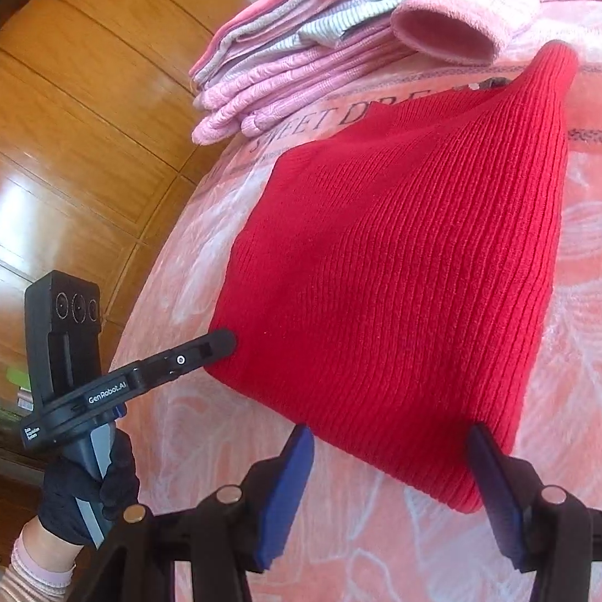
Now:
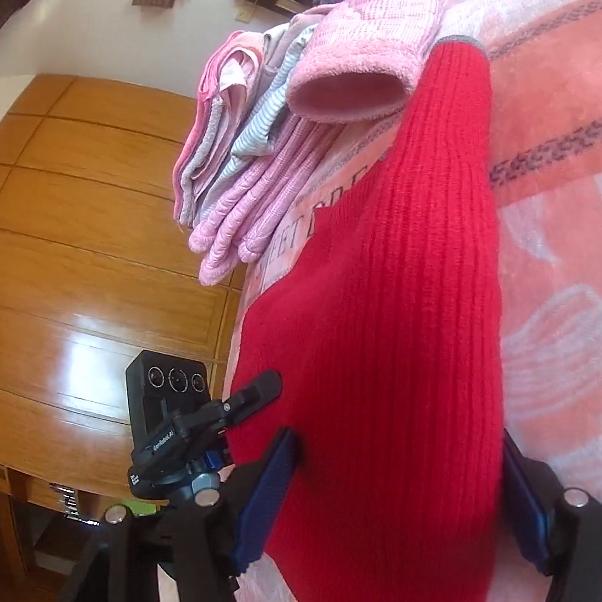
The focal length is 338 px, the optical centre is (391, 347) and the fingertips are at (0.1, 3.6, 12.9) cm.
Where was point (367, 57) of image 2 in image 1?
[481, 19]
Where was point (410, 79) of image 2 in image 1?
[500, 50]
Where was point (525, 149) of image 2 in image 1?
[581, 128]
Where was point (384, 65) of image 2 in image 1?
[490, 32]
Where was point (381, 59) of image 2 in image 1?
[489, 26]
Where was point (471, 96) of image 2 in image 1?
[564, 92]
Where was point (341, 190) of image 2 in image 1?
[394, 100]
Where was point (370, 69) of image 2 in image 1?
[479, 28]
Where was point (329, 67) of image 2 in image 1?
[449, 10]
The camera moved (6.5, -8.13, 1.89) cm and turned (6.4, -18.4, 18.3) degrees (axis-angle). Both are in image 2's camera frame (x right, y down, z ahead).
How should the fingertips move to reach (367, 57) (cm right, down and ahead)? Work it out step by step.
In image 1: (481, 19)
Lens distortion: large, but it has little effect on this depth
Corrected for the turn = (481, 19) rotated by (-6.4, 18.4, -18.3) degrees = (486, 33)
Shift in x = 486 - 367 = 119 px
Pixels from centre = 486 - 391 = 95 px
Depth = (focal length · move right - pixels from centre · move ahead) / shift = (338 · 6.5 - 95 · 1.89) / 119 = (2197 - 179.55) / 119 = 2017.45 / 119 = 17.0 cm
Right of the camera ≈ -1.6 cm
Down from the camera ≈ -20.2 cm
From the fingertips = (right, down, depth) - fingertips = (-1.6, -20.2, 17.0) - (0.1, 3.6, 12.9) = (-1.7, -23.8, 4.1) cm
Between the fingers? no
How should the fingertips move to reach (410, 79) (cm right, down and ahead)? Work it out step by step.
In image 1: (500, 50)
Lens distortion: large, but it has little effect on this depth
Corrected for the turn = (500, 50) rotated by (-6.4, 18.4, -18.3) degrees = (515, 47)
Shift in x = 515 - 410 = 105 px
Pixels from centre = 515 - 391 = 124 px
Depth = (focal length · move right - pixels from centre · move ahead) / shift = (338 · 6.5 - 124 · 1.89) / 105 = (2197 - 234.36) / 105 = 1962.64 / 105 = 18.7 cm
Right of the camera ≈ 1.4 cm
Down from the camera ≈ -19.3 cm
From the fingertips = (right, down, depth) - fingertips = (1.4, -19.3, 18.7) - (0.1, 3.6, 12.9) = (1.3, -22.9, 5.8) cm
Between the fingers? no
